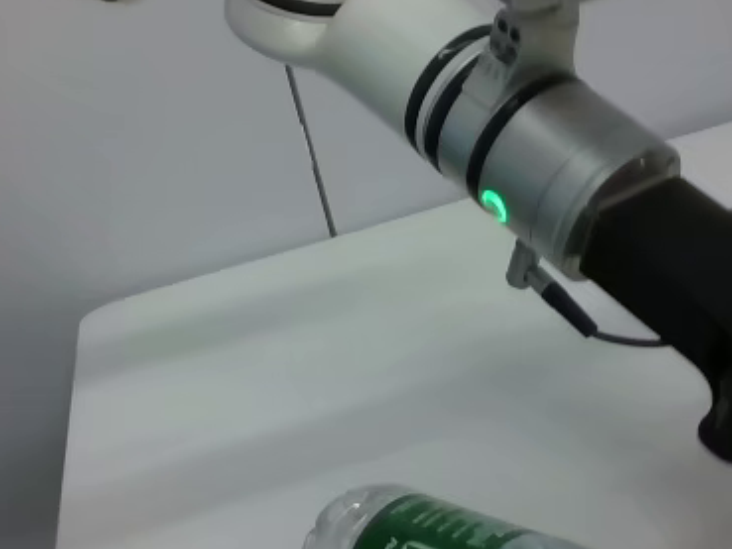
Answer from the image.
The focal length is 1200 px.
Seen from the camera, pixel <308, 548> lies at a depth of 0.426 meters.
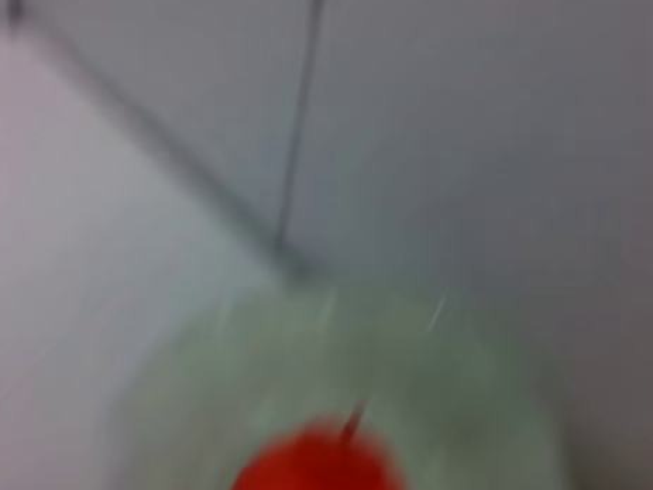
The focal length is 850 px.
Seen from the camera, pixel <65, 34> lies at a depth of 0.770 meters.
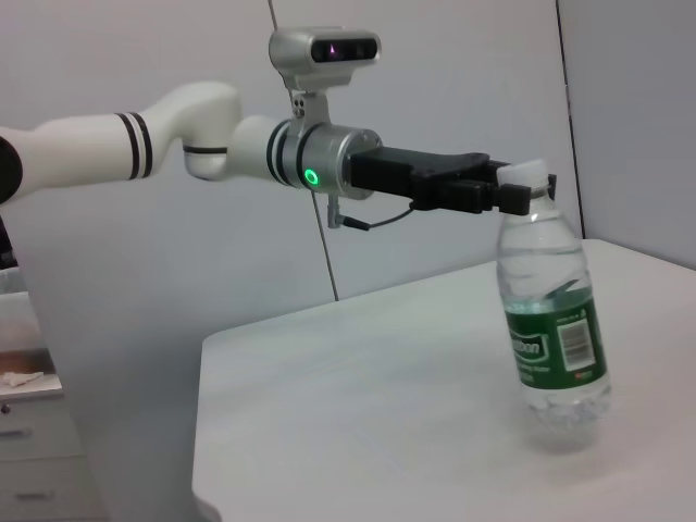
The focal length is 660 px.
Seen from the camera, pixel <78, 27> lies at a depth of 0.799 meters.
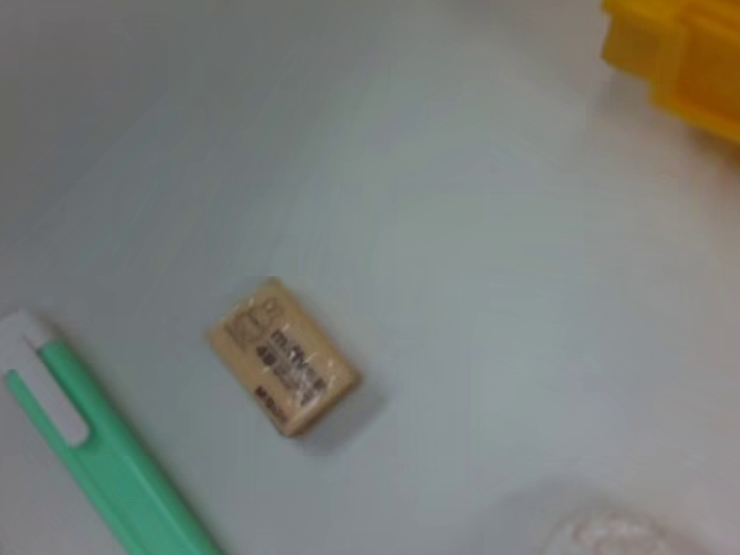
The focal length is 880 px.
Seen from the camera, pixel <468, 240> lies at a depth of 0.215 meters.
